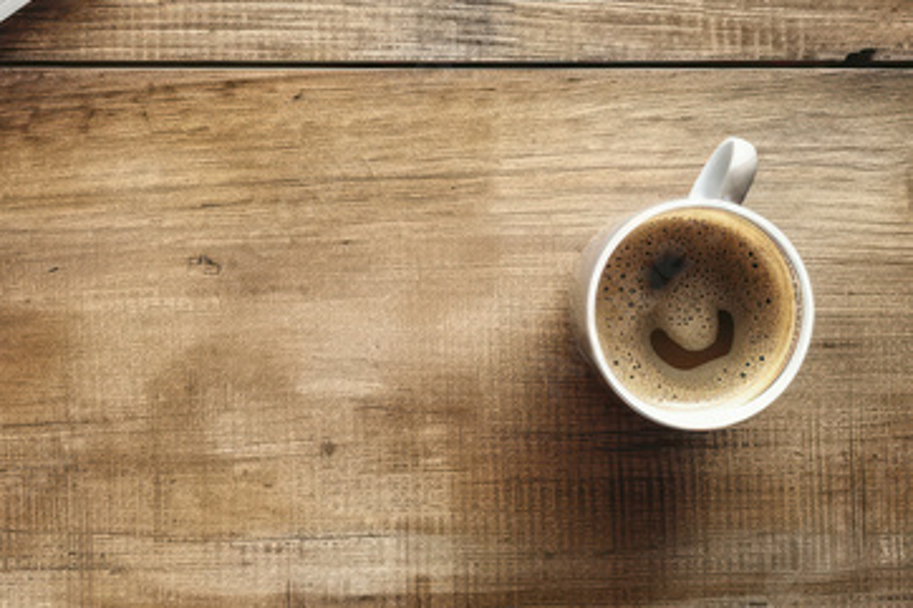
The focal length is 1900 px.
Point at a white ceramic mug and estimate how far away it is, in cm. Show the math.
Position in the image: (725, 203)
Edges: (664, 425), (732, 137)
Span in the image = √((732 − 664)² + (425 − 137)²) = 296 px
Real span ≈ 11.5 cm
Depth = focal length × real span / span in the image = 1900 × 11.5 / 296 = 73.8 cm
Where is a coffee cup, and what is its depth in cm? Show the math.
Position in the image: (697, 304)
Edges: (667, 425), (735, 137)
Span in the image = √((735 − 667)² + (425 − 137)²) = 296 px
Real span ≈ 11.9 cm
Depth = focal length × real span / span in the image = 1900 × 11.9 / 296 = 76.4 cm
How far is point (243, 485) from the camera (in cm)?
78.3
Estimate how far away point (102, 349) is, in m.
0.783
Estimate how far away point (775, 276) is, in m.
0.756
